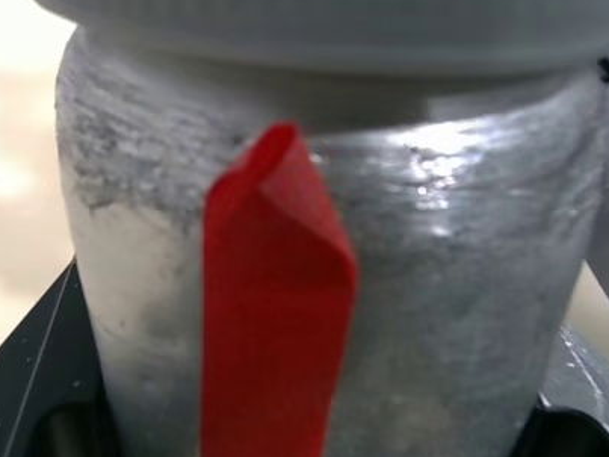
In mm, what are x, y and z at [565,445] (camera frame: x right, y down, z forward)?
(26, 22, 65)

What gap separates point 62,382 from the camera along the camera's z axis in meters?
0.06

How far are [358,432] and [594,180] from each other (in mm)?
34

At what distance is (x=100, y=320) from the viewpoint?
0.06 meters

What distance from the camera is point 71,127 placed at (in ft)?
0.19

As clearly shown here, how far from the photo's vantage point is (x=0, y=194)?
297 millimetres

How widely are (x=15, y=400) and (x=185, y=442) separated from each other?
0.058 ft

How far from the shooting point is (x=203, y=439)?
0.188ft

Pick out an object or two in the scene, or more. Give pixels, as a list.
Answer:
- jar [333, 321]

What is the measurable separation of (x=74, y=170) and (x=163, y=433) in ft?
0.09

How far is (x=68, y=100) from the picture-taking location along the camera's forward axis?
0.06 metres

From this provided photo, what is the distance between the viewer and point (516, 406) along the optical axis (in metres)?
0.06

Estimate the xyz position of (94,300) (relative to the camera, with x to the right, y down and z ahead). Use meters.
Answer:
(-0.021, 0.007, 0.058)

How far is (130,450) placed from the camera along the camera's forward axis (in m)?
0.06
